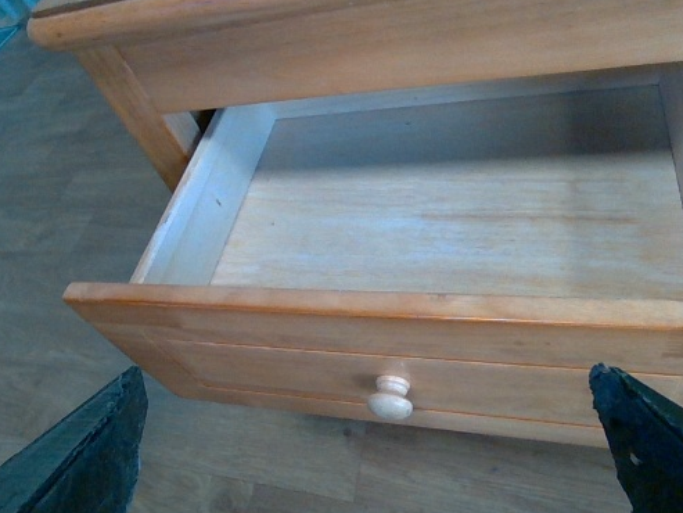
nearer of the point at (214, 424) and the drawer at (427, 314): the drawer at (427, 314)
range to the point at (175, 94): 38.6 cm
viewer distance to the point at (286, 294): 26.9 cm
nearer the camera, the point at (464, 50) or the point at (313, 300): the point at (313, 300)
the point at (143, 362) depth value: 36.6 cm
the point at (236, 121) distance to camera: 46.7 cm
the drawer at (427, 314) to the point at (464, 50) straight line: 15.9 cm
